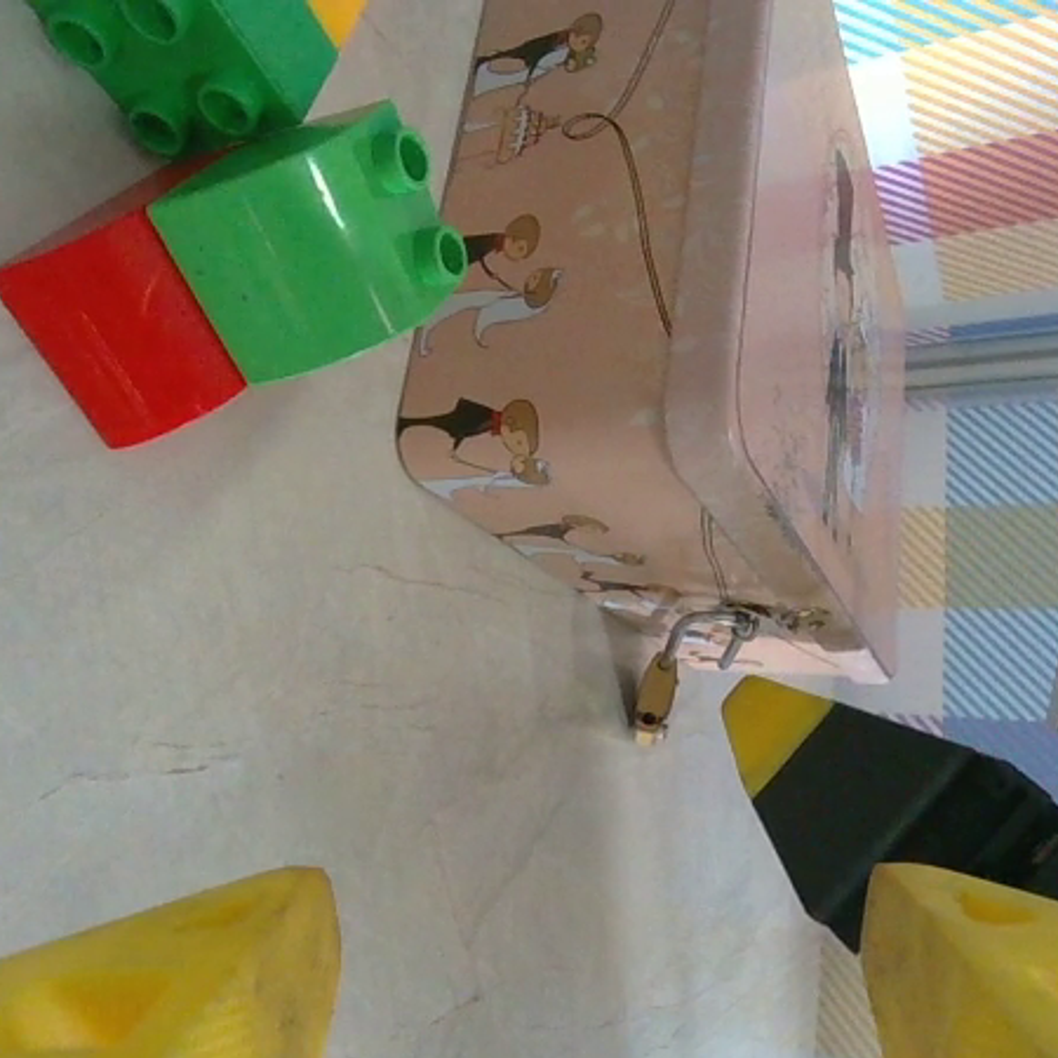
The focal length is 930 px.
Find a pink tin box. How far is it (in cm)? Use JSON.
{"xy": [654, 389], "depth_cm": 18.8}
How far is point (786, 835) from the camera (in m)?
0.245
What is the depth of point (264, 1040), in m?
0.074
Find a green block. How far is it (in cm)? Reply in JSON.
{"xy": [313, 252], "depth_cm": 14.3}
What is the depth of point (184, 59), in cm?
14.2
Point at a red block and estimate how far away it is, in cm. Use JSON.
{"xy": [99, 295], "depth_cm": 13.9}
